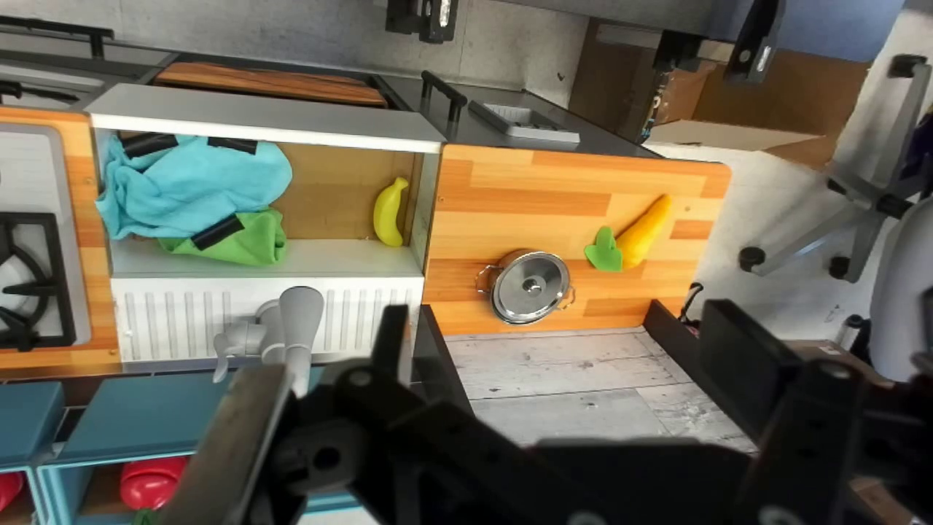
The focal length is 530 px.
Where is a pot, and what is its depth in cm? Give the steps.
Position in the image: (529, 286)
Edge pixels: (490, 302), (566, 267)
Size in pixels = sqrt((566 - 490)^2 + (302 - 267)^2) = 84 px
Physical size ≈ 10.6 cm
Distance from the camera = focal length * physical size / size in pixels = 530 * 10.6 / 84 = 66.9 cm
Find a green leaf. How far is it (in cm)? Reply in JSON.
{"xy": [603, 256], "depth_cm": 71.8}
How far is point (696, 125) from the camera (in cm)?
96.3
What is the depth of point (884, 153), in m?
1.603
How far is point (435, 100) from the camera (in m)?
0.831
